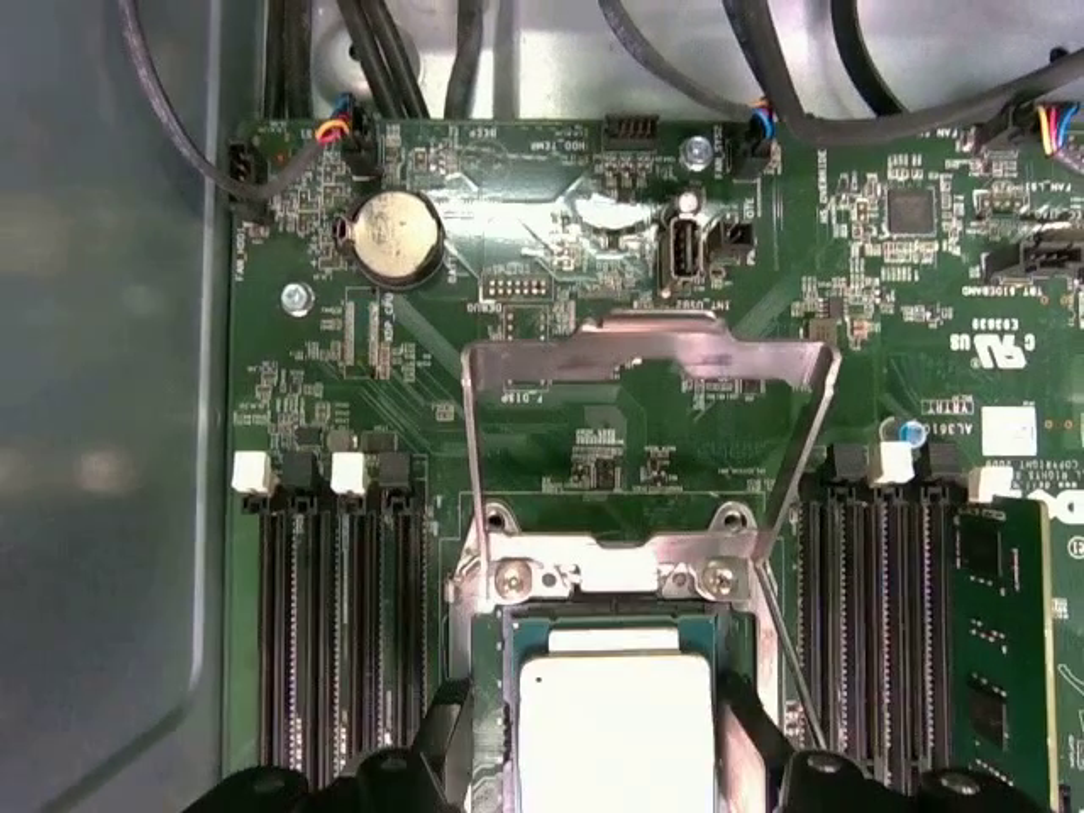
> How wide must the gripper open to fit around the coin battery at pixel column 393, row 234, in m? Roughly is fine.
around 0.02 m
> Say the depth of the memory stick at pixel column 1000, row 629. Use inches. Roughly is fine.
around 5 in
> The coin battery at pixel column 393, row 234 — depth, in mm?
around 154 mm
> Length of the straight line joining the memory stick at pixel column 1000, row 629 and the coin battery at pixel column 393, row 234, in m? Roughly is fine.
around 0.15 m
